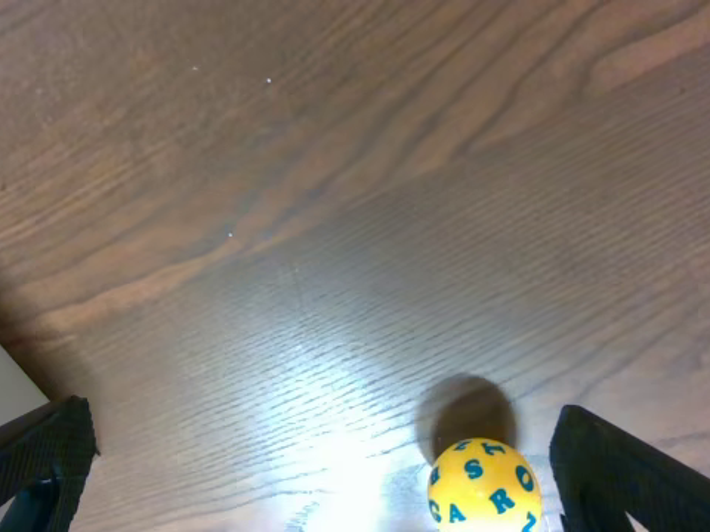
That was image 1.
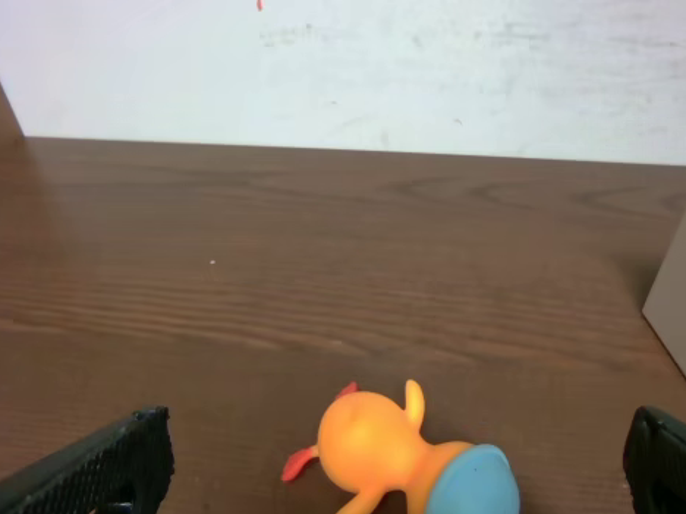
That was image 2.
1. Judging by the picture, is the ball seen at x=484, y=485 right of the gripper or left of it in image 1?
Right
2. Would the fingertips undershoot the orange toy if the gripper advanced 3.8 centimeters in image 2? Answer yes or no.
Yes
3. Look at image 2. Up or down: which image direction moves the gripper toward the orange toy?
Down
